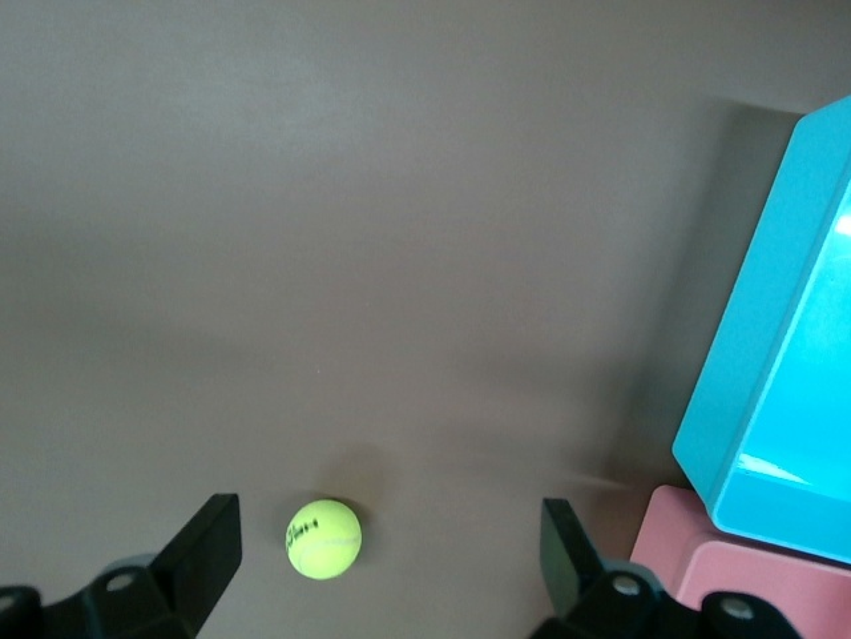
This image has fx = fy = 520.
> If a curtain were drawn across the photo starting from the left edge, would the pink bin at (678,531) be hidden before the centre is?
no
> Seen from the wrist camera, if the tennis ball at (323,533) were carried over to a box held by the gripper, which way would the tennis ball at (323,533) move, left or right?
right
